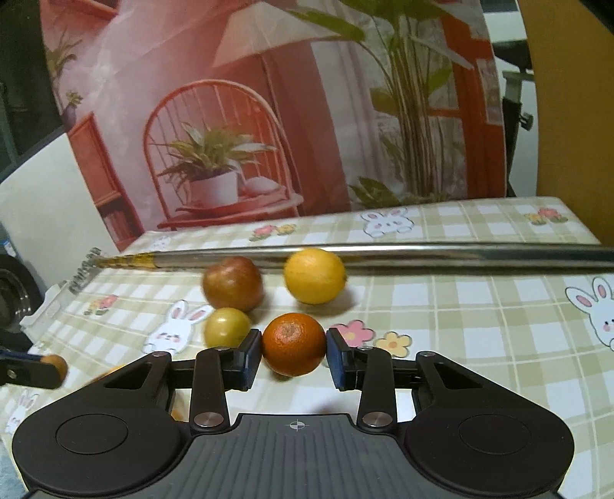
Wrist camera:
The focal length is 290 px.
**How far is point 58,263 from me, looking through this camera?
A: 114.6cm
B: 58.9cm**
A

**Please give distance of point 58,263 from point 296,135.
A: 140.8cm
B: 87.5cm
C: 54.4cm**
A

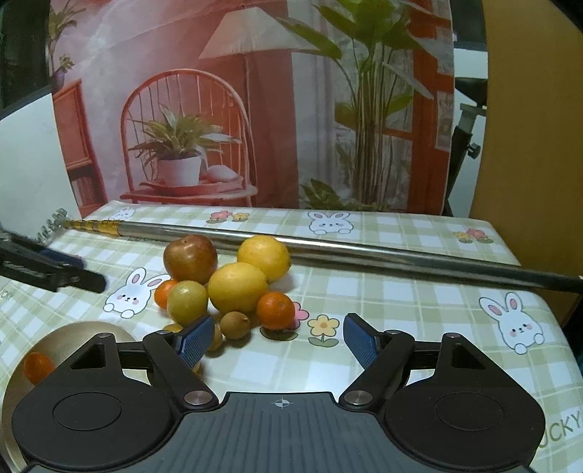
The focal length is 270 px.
**How far is point 435,267 from me, looking through this camera?
A: 57.4cm
B: 29.5cm**
B

**Please give distance of point 254,108 from point 435,267.
A: 31.4cm
B: 52.7cm**
B

